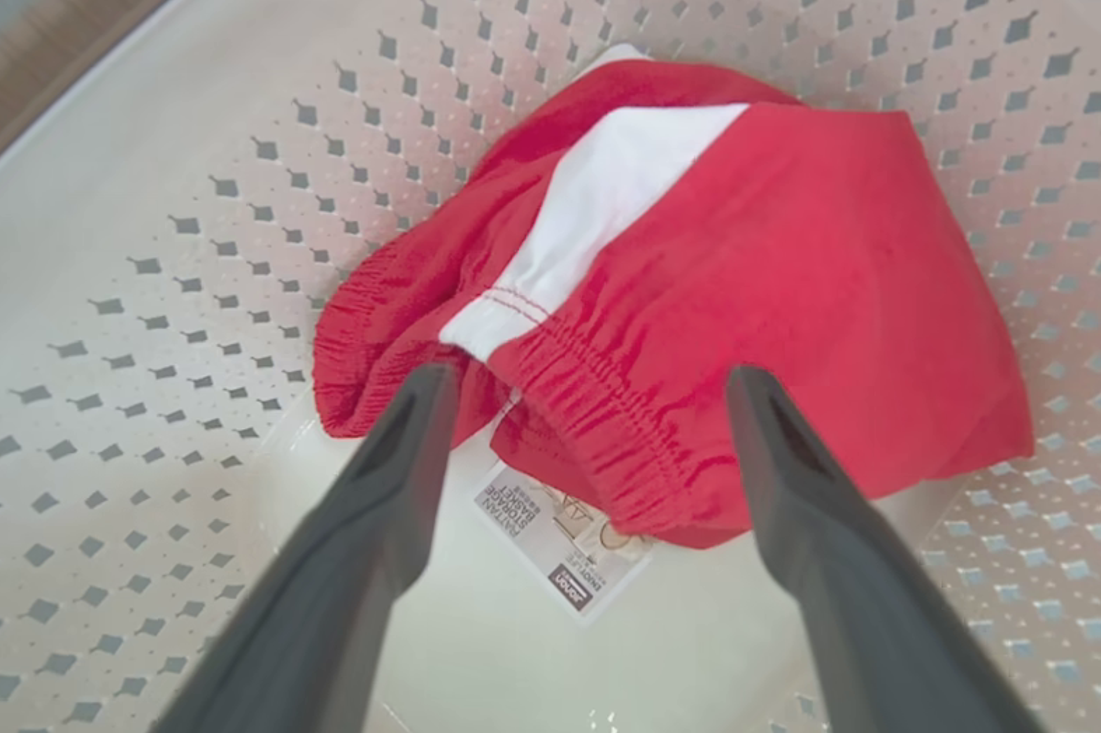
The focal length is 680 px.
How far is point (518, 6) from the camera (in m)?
0.18
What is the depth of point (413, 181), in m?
0.21
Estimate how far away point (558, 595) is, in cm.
23.5
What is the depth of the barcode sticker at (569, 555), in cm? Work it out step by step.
Physical span ≈ 6.1 cm
Edges: (472, 501), (625, 586)
Span in the image = √((625 − 472)² + (586 − 501)²) = 175 px
Depth = focal length × physical span ÷ span in the image = 680 × 6.1 ÷ 175 = 23.7 cm
